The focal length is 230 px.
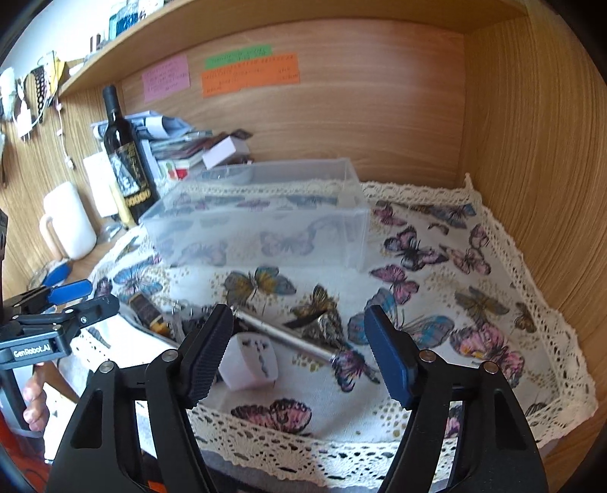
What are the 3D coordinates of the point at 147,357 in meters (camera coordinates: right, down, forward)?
(-0.142, 0.100, 0.171)

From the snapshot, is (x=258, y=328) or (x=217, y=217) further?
(x=217, y=217)

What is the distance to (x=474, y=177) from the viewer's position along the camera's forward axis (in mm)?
297

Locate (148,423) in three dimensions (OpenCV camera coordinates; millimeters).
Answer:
(-119, 137, 119)

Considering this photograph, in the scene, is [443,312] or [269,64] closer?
[443,312]

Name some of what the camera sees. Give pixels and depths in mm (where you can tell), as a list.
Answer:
- metal pen [284, 334]: 184 mm
- clear plastic box [261, 220]
- white plug adapter [250, 360]: 142 mm

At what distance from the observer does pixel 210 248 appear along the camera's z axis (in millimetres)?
250

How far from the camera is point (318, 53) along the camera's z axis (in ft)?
1.00

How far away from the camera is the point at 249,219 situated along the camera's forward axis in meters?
0.22

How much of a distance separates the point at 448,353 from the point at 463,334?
0.03 metres

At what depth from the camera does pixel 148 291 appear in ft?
0.79

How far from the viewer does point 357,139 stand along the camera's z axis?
15.70 inches

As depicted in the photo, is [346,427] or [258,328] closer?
[346,427]

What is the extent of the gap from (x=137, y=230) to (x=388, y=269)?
41.7 centimetres

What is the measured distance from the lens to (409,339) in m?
0.08

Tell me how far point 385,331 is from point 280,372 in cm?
11.0

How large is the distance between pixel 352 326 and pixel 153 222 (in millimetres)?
236

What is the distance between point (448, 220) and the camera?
1.009 ft
